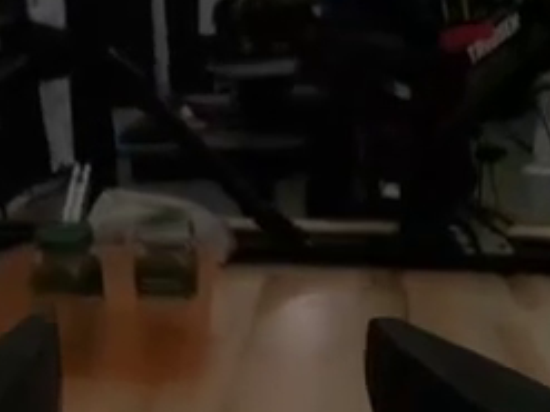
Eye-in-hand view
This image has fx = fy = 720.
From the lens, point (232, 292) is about 70.6 cm away.
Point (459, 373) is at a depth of 8.8 cm.
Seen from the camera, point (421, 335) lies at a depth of 10.2 cm.
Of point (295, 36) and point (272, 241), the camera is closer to point (295, 36).
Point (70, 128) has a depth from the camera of 79.0 cm.
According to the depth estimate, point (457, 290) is 72.5 cm from the camera.
